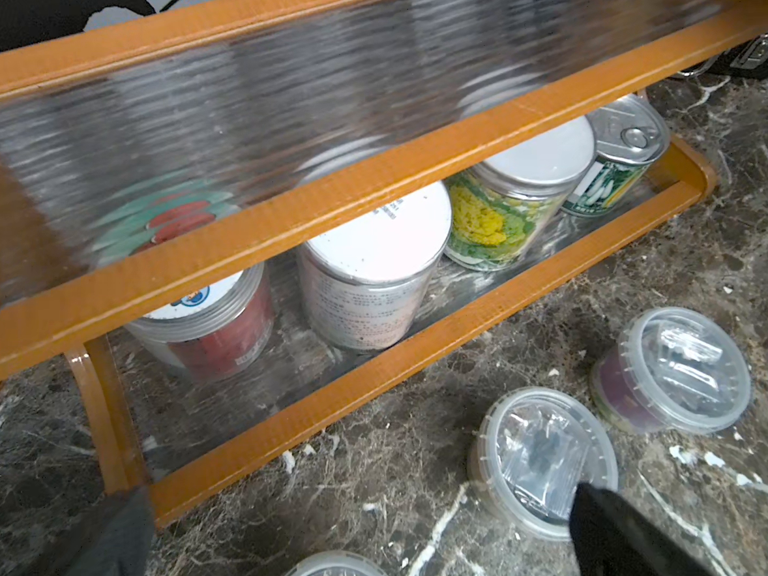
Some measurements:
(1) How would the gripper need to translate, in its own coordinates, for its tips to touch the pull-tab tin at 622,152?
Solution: Right: 7.4 inches, up: 0.4 inches and forward: 9.9 inches
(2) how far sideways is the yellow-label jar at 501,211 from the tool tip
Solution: Right: 3.4 inches
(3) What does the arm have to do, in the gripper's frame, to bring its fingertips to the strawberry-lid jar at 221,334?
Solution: Left: 2.9 inches, down: 1.9 inches and forward: 4.9 inches
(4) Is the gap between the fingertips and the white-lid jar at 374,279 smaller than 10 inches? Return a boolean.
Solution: True
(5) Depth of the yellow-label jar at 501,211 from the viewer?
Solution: About 10.6 inches
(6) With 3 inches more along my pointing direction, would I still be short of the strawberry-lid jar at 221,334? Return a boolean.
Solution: True
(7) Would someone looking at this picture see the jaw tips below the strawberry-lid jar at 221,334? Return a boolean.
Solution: True
